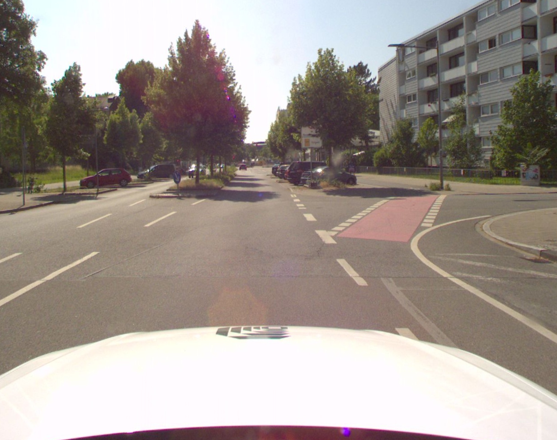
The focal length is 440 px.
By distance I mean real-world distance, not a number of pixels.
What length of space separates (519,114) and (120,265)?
84.6 ft

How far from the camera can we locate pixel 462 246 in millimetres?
8360

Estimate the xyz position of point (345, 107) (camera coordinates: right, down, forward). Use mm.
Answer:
(3730, -6270, 24428)

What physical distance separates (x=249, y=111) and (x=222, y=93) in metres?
3.85

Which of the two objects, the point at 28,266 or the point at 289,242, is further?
the point at 289,242

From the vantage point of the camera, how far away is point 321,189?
24602 mm

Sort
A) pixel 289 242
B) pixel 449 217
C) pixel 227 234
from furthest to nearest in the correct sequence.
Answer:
1. pixel 449 217
2. pixel 227 234
3. pixel 289 242

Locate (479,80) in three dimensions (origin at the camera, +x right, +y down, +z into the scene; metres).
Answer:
(17.65, -12.26, 38.91)

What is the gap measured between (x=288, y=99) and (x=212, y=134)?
490cm

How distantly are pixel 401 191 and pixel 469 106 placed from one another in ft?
72.5

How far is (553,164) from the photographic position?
987 inches

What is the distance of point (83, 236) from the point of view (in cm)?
919

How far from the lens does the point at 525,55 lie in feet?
107

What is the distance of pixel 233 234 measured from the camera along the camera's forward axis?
30.7 ft

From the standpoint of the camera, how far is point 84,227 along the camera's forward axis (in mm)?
10349

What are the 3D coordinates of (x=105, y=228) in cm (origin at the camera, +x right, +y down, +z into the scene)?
(-406, 20, 1004)

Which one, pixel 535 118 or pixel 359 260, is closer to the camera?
pixel 359 260

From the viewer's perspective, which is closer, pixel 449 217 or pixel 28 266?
pixel 28 266

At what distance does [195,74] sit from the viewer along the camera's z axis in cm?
2397

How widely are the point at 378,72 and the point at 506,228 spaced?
56.2 metres

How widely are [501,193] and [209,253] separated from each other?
16715 millimetres

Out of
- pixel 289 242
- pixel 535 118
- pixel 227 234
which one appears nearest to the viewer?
pixel 289 242

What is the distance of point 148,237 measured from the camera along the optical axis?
29.7 ft
